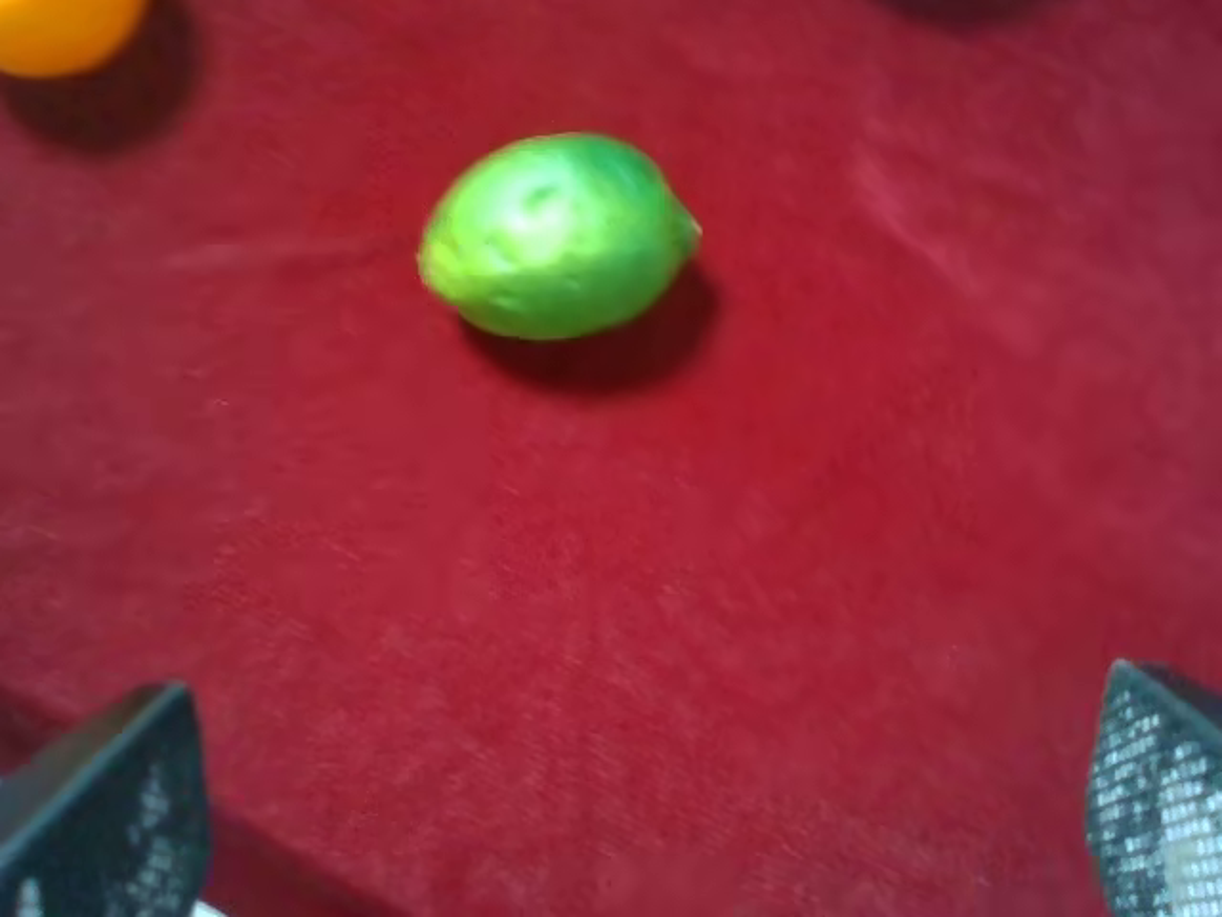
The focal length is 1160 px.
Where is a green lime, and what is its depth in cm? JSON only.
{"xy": [558, 234], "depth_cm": 35.6}
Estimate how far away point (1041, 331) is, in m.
0.415
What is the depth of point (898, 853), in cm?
37.5
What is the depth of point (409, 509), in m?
0.397
